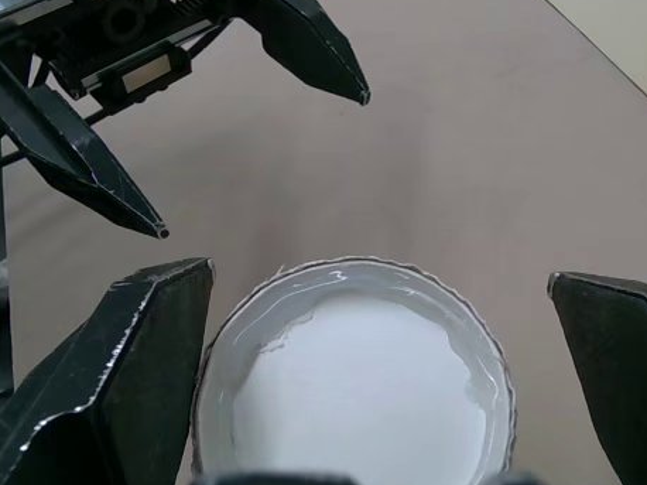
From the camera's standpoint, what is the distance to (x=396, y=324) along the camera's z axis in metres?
0.108

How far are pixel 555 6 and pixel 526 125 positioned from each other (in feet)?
0.400

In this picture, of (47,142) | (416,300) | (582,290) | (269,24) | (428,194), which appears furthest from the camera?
(428,194)

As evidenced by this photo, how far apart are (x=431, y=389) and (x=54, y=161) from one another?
0.355 ft

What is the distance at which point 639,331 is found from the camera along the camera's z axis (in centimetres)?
7.4

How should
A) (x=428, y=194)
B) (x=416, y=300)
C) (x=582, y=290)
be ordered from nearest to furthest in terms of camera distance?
(x=582, y=290)
(x=416, y=300)
(x=428, y=194)

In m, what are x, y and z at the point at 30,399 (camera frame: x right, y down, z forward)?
(-0.031, 0.017, 0.060)

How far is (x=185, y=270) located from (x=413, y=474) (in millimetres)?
57

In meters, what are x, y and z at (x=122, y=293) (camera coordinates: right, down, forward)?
(-0.027, 0.007, 0.075)

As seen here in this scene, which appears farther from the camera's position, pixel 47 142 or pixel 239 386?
pixel 47 142

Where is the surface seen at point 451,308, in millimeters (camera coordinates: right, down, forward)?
(26, 13, 112)

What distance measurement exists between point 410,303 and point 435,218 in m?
0.205

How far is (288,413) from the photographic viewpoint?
108 millimetres

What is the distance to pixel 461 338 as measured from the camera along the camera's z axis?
0.111 m

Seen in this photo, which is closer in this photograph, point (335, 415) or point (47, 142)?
point (335, 415)

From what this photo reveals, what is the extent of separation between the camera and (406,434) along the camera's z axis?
10.5 centimetres

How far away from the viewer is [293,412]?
10.8cm

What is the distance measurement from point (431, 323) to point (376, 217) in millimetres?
206

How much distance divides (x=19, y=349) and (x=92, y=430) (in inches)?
11.07

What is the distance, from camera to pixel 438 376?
108 millimetres

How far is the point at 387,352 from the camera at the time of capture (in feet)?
0.349

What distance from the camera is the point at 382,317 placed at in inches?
4.23

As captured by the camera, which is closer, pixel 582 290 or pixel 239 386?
pixel 582 290
